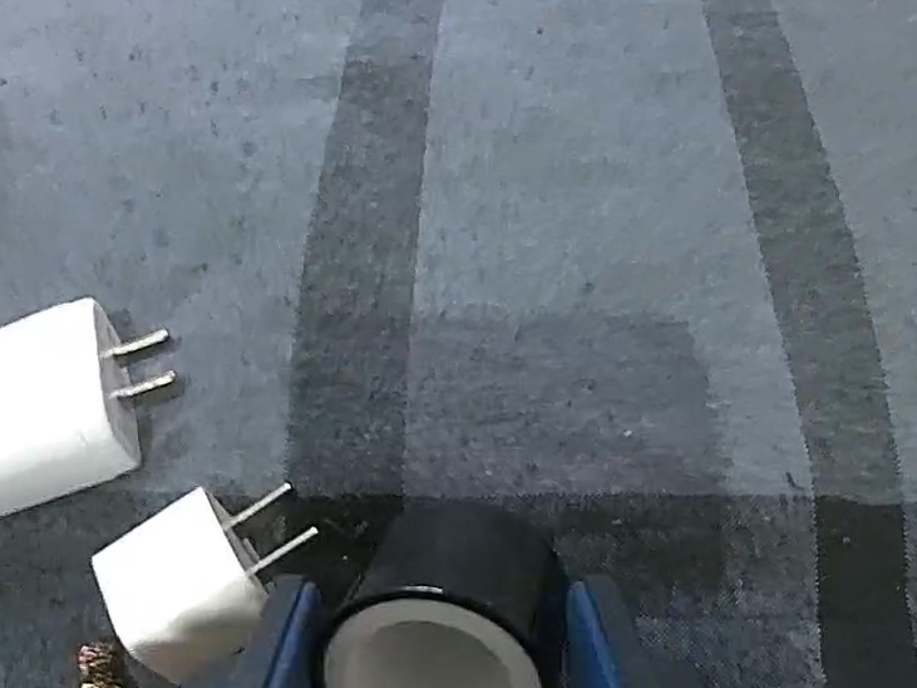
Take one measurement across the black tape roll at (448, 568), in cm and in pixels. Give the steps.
Actual size ≈ 3.4 cm
Edges: (332, 616), (561, 662)
Apparent size = √((561 - 332)² + (662 - 616)²) = 234 px
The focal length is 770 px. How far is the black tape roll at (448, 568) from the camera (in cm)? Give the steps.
Distance from the camera = focal length · actual size / apparent size = 770 · 3.4 / 234 = 11.2 cm
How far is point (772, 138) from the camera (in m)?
0.202
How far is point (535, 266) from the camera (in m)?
0.186
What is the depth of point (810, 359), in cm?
17.1
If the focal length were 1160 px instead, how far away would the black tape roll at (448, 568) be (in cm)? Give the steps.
Distance from the camera = focal length · actual size / apparent size = 1160 · 3.4 / 234 = 16.9 cm
